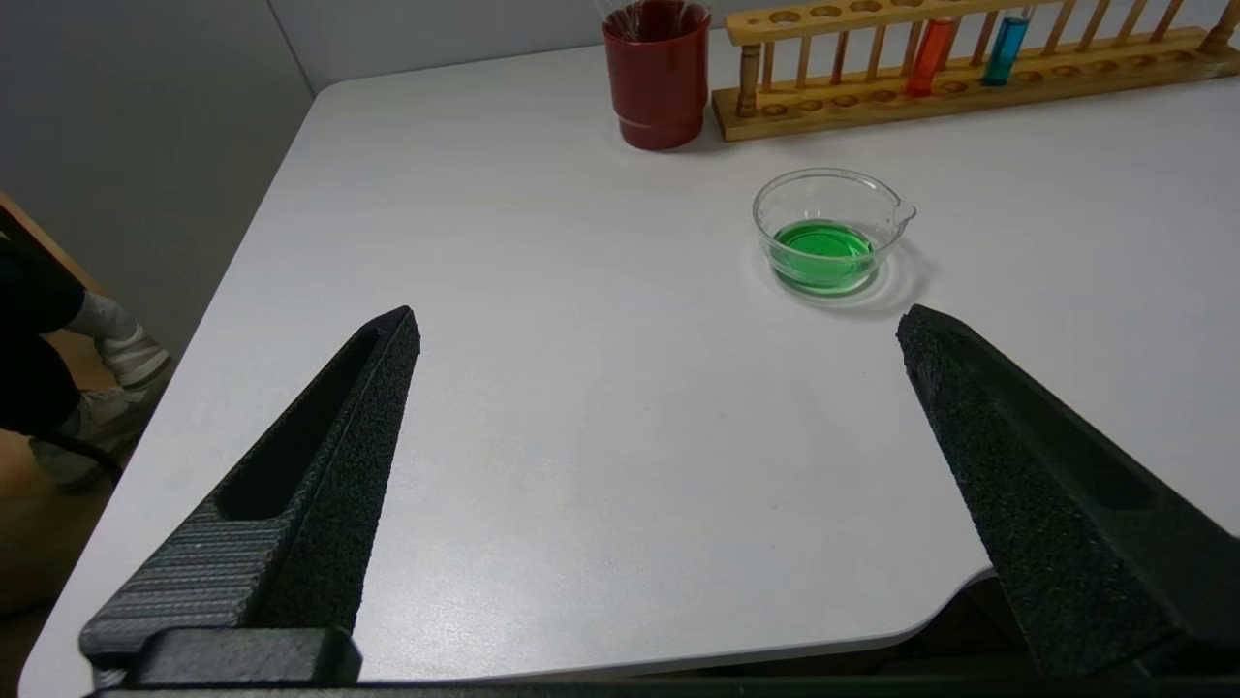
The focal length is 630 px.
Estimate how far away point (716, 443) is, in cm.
31.9
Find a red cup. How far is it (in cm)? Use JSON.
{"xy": [661, 110], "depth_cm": 47.9}
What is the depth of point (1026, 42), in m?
0.534
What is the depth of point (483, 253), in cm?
43.8
